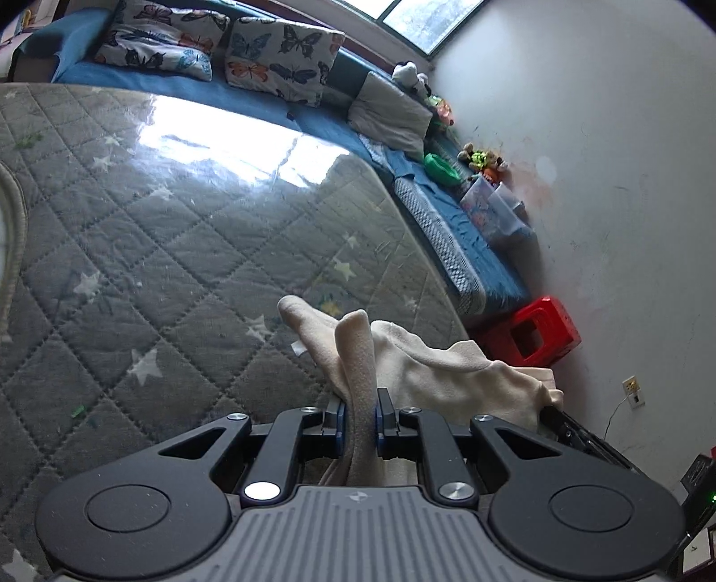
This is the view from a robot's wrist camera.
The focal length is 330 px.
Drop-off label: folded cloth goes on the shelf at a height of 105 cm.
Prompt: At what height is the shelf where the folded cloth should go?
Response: 105 cm

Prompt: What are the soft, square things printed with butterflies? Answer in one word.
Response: Cushions

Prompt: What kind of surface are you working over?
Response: I am working over a shiny grey table with a quilted diamond pattern and stars.

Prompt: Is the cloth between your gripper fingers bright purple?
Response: No, the cloth is beige.

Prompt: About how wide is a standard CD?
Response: A standard CD is about 12 centimetres across.

Prompt: hey which is further back, point (570, 263) or point (439, 80)
Response: point (439, 80)

Prompt: does the tabletop located at (233, 148) sit closer to the lens than point (339, 104) does
Response: yep

